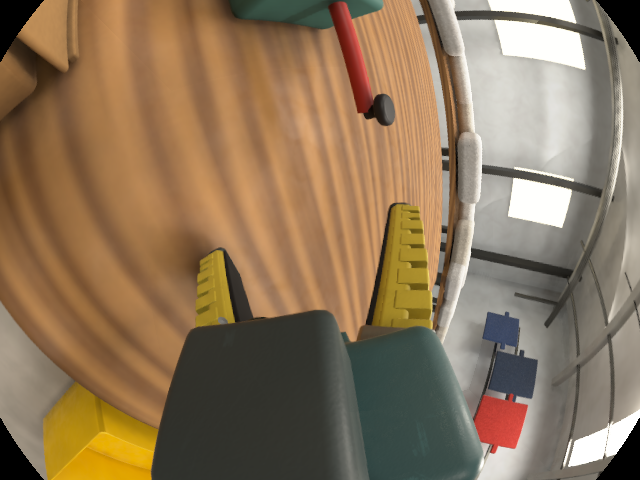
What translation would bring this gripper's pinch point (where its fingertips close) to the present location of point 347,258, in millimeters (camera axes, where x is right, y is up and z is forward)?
(45, -23, 155)

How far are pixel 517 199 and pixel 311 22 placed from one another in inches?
183.61

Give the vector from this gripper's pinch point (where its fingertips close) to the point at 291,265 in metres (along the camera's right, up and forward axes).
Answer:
(-0.020, -0.023, 0.073)

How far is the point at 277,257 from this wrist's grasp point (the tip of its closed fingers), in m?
0.07

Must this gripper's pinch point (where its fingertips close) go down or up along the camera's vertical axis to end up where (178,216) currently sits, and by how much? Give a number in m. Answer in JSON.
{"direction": "up", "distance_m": 0.018}

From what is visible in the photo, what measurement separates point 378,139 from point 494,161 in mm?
4213

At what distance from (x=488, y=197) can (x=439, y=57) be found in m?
3.32

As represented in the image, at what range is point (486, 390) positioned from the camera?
229.4 cm

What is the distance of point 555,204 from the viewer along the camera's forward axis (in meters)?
2.35

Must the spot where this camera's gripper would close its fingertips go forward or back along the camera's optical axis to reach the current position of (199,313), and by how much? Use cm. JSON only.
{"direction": "back", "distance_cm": 5.2}

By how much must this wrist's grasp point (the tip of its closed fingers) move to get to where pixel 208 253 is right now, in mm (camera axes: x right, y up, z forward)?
(-73, -7, 4)

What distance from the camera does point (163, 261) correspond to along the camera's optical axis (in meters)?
0.12

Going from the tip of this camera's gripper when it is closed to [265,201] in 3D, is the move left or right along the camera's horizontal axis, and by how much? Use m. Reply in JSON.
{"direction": "left", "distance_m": 0.038}

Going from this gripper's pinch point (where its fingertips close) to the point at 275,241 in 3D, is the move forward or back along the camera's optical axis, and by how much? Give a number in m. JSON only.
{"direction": "forward", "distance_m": 0.052}

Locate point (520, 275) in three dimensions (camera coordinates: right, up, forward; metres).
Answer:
(4.625, -0.819, 3.549)

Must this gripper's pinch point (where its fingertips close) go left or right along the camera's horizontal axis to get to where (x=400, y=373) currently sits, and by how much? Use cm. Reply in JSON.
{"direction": "right", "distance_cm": 2.5}

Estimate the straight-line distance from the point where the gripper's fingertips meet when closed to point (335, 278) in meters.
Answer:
0.15

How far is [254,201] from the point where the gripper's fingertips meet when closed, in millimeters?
62

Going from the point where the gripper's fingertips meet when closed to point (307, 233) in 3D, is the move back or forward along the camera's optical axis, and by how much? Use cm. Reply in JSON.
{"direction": "forward", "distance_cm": 8.4}

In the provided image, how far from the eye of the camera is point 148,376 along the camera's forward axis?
110 millimetres
